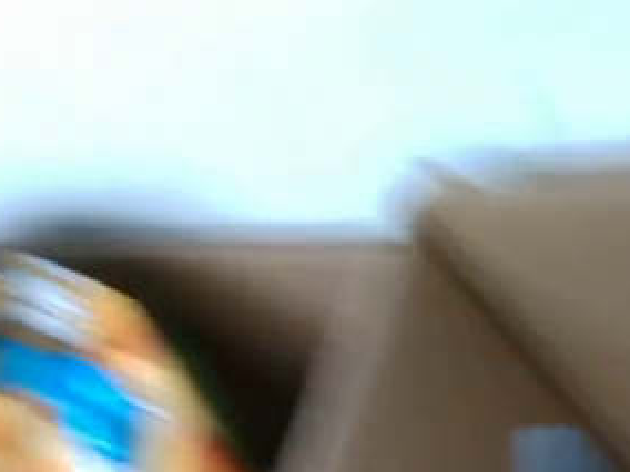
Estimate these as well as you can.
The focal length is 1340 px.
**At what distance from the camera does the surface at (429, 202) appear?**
0.33m

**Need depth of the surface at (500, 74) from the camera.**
0.32m

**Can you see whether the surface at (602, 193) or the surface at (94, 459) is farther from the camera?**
the surface at (94, 459)

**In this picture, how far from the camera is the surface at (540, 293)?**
0.34m

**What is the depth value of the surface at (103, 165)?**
0.46m

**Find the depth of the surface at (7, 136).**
0.47m

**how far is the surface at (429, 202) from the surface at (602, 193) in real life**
0.05m

